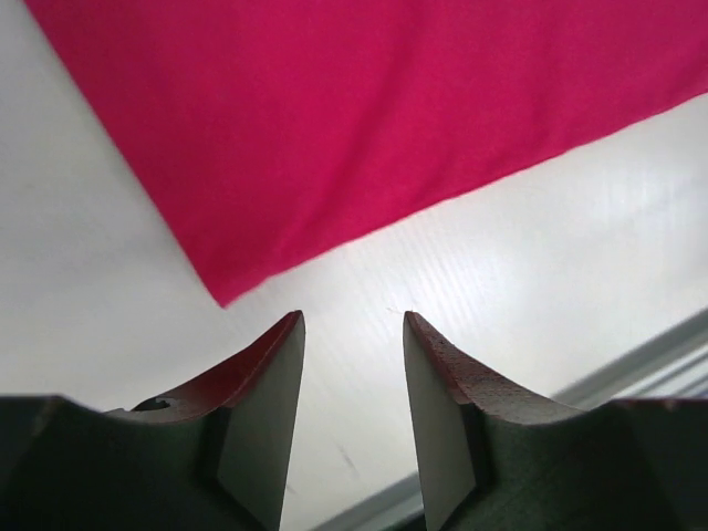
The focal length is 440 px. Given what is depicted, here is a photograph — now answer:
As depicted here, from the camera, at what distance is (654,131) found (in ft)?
0.749

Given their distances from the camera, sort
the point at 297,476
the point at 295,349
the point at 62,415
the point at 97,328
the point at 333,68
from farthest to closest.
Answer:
the point at 297,476, the point at 97,328, the point at 333,68, the point at 295,349, the point at 62,415

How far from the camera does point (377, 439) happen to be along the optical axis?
274 mm

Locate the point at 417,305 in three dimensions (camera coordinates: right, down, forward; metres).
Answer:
(0.033, 0.018, 0.234)

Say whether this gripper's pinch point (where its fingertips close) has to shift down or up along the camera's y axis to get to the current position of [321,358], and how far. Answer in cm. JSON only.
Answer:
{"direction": "down", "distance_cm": 2.9}

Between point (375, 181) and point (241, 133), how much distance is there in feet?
0.195

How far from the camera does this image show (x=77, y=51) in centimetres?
14.0

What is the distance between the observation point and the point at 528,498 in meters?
0.051

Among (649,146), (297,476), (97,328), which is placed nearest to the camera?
(97,328)

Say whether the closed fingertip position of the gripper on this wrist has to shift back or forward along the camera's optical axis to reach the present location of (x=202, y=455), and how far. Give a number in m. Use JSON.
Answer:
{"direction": "back", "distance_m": 0.092}

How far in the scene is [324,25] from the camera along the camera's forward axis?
0.159m

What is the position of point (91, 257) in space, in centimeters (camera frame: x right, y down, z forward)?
(-10.6, -0.6, 17.2)

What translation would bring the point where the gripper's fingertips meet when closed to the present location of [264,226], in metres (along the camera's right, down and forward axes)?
(-0.037, -0.037, 0.037)

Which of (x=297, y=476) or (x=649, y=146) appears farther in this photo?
(x=297, y=476)

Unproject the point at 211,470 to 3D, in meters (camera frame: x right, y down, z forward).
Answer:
(-0.020, 0.028, 0.060)

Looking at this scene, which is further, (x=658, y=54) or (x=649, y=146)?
(x=649, y=146)

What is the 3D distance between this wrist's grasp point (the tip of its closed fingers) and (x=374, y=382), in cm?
11.2

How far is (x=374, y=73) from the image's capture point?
17.1cm

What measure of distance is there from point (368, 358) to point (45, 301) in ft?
0.502

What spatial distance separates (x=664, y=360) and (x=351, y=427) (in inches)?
9.89

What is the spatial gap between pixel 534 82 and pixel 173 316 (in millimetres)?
193

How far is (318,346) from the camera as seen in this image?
22.6 centimetres

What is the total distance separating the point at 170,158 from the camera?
0.163 m

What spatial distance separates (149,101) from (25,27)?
39mm

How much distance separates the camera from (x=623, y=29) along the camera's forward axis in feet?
0.640

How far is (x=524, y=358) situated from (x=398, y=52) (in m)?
0.204

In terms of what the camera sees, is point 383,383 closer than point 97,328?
No
